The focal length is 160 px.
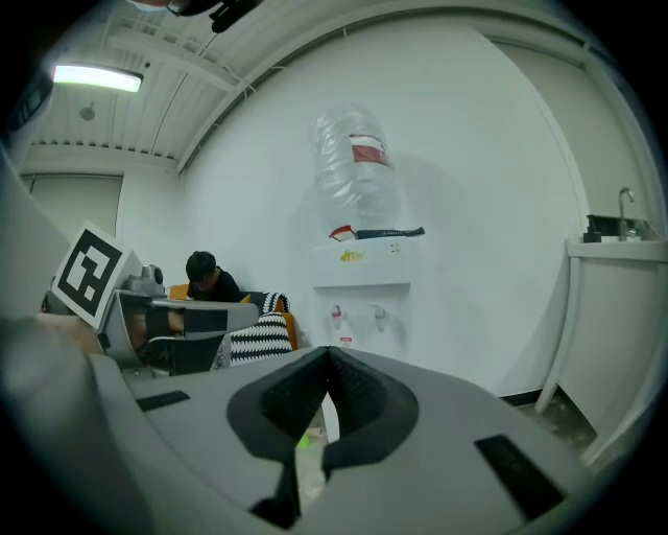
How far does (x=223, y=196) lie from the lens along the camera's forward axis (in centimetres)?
120.4

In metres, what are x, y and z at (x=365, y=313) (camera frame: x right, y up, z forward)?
(0.091, -0.116, 0.394)

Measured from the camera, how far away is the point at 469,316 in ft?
1.571

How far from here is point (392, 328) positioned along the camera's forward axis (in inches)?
14.32

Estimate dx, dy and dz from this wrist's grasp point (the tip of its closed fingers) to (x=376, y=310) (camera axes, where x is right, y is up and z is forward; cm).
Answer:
(10.8, -4.0, 22.9)

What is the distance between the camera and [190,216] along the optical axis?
166.6 cm

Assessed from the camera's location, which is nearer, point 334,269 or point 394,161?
point 334,269

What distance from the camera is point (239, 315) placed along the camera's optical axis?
133 mm

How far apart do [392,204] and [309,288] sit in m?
0.330

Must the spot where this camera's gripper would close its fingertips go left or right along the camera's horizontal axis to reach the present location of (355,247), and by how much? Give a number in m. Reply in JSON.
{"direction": "right", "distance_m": 0.064}

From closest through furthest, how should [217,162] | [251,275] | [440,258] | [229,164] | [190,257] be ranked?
[440,258] < [190,257] < [251,275] < [229,164] < [217,162]

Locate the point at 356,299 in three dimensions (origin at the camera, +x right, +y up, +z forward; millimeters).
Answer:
(67, -79, 401)

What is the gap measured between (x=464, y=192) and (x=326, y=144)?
0.537m

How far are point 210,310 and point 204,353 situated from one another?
0.209 feet

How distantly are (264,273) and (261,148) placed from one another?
0.933 m

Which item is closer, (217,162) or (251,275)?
(251,275)

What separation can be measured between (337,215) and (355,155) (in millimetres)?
178

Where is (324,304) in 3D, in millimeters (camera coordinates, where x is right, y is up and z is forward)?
(-19, -100, 438)

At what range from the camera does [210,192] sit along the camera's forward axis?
1.347m

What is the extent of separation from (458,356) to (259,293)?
1.129m

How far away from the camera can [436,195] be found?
0.513 m

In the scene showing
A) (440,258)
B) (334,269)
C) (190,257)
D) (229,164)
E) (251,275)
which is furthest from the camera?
(229,164)

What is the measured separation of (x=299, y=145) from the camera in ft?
2.624

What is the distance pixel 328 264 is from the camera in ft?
1.281

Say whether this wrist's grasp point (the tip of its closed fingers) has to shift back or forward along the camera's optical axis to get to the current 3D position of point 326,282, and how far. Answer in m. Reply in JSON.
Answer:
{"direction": "forward", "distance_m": 0.290}

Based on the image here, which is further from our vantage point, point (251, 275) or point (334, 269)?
point (251, 275)

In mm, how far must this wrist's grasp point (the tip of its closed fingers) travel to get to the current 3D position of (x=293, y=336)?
852
